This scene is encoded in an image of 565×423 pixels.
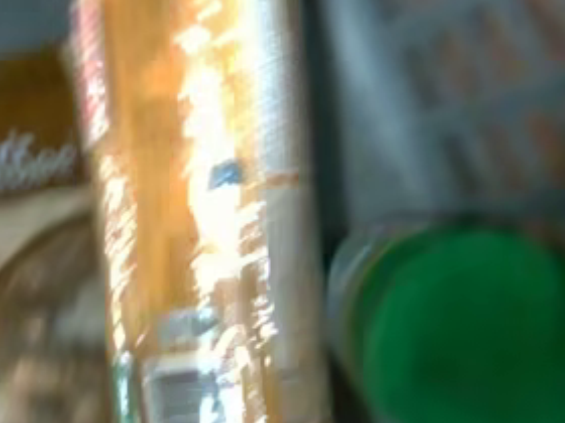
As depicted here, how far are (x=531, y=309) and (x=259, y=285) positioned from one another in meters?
0.073

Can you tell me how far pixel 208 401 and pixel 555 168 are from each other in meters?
0.127

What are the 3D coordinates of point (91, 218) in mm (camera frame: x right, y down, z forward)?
(-66, 2, 221)

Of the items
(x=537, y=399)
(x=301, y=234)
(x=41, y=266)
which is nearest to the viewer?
(x=537, y=399)

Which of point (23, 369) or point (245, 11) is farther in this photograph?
point (23, 369)

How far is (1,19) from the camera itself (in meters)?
0.242

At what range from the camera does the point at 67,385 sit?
0.231 m

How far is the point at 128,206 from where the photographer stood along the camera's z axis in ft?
0.624

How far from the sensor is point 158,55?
187 millimetres

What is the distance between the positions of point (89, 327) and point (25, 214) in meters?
0.047

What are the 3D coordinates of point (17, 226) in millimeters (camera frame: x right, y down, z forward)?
(-90, 5, 215)

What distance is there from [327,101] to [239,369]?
12.1cm

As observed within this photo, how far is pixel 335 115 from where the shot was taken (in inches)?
10.49

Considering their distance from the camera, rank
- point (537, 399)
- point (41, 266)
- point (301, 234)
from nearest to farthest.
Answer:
point (537, 399), point (301, 234), point (41, 266)

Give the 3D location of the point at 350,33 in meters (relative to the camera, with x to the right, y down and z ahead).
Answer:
(0.027, -0.073, 0.264)

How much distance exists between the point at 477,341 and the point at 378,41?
5.24 inches

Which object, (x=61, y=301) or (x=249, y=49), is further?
(x=61, y=301)

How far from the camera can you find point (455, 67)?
0.757 ft

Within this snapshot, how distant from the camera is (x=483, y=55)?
0.214 metres

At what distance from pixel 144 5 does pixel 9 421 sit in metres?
0.148

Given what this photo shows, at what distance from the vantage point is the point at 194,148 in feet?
0.618

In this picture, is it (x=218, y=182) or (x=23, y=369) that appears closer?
(x=218, y=182)

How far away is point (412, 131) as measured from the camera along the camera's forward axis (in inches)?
10.44
